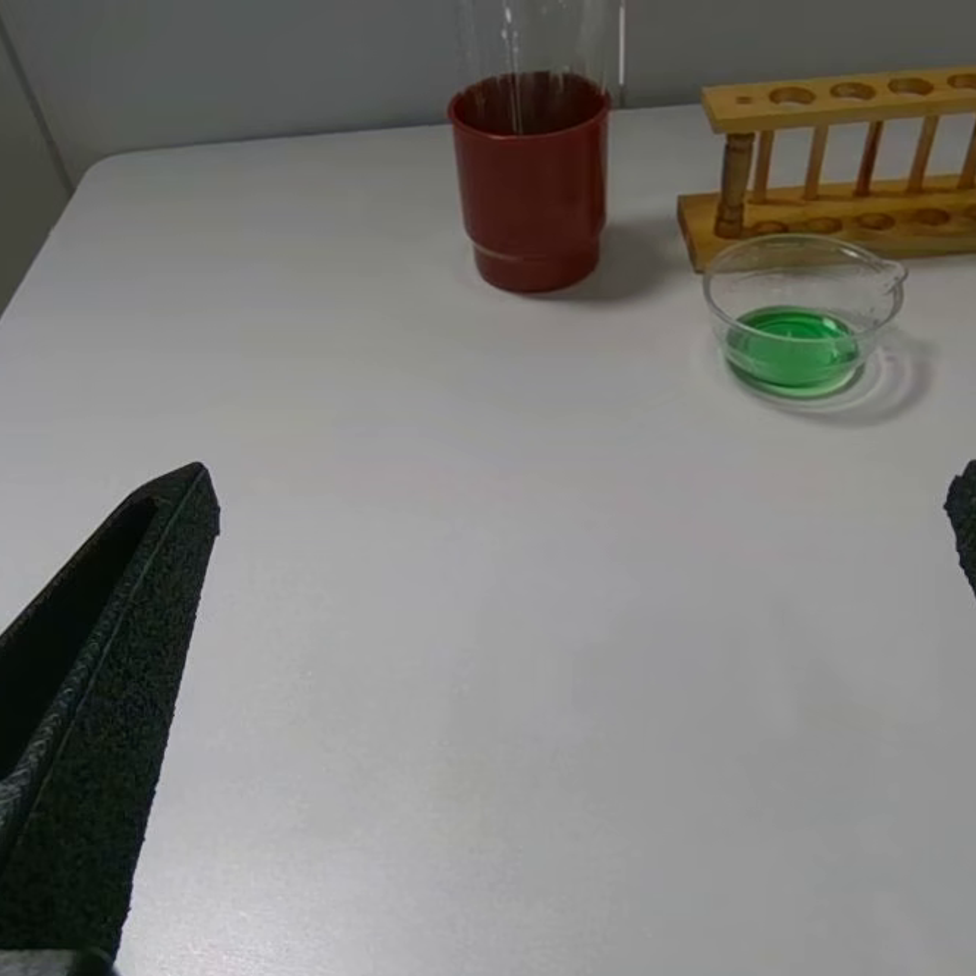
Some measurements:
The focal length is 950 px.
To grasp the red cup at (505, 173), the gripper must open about 2.9 in.
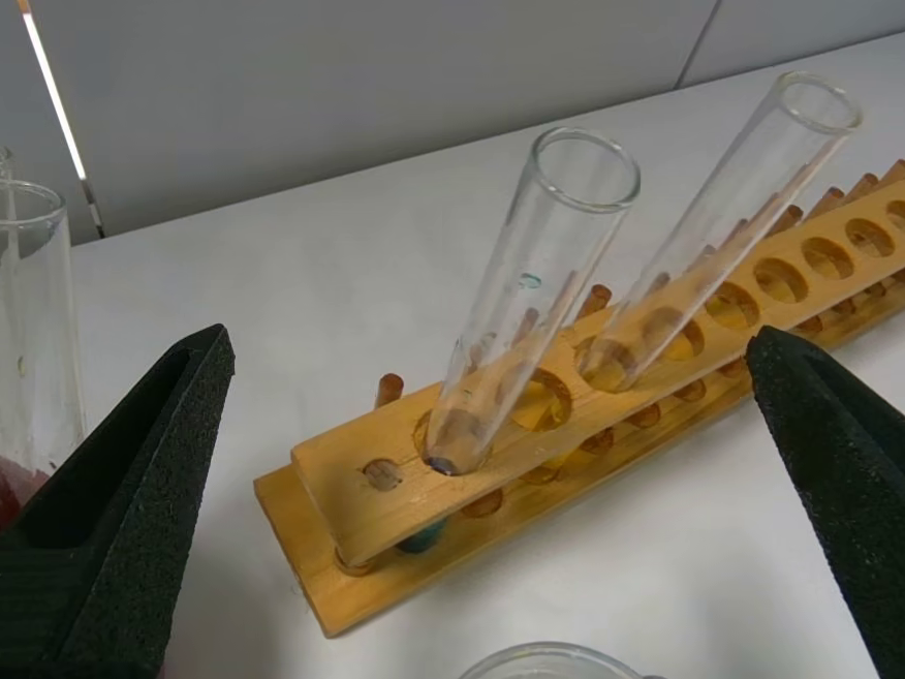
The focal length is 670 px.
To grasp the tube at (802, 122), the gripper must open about 0.7 in.
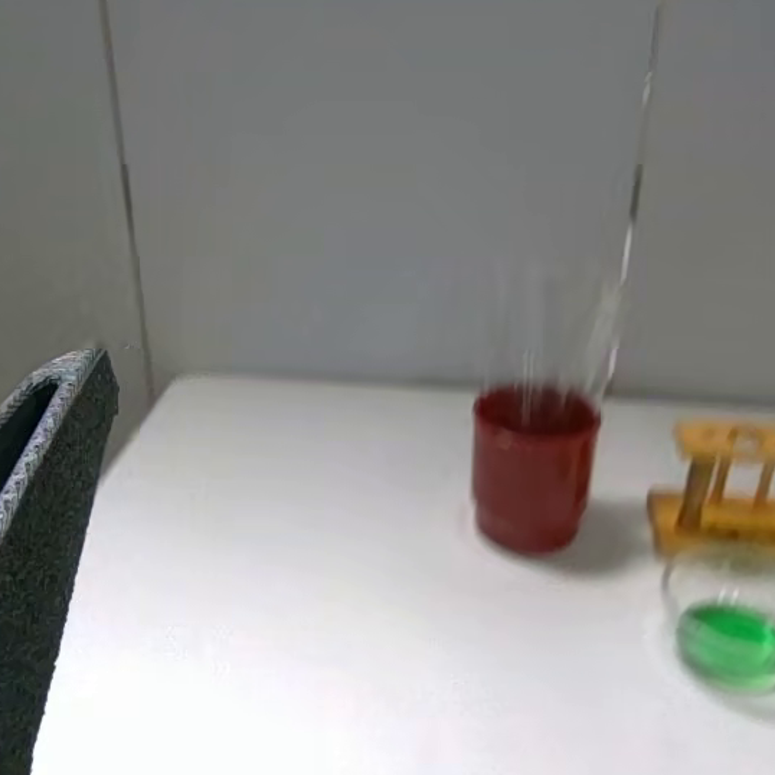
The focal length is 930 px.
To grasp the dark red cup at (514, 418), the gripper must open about 2.9 in.
